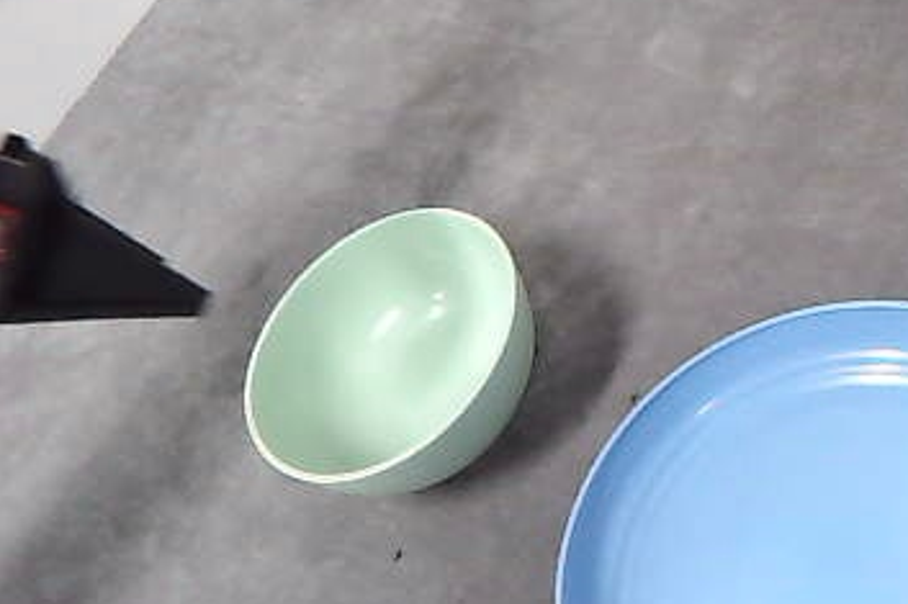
Tell me how wide the green bowl is. Give it in millimeters. Roughly is fine.
approximately 135 mm
Report the depth value at the green bowl. Give it in millimeters. Roughly is fine.
approximately 558 mm
I want to know how far the dark grey table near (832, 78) is from the blue plate near (860, 577). Give it in millimeters. Roughly is fine.
approximately 239 mm
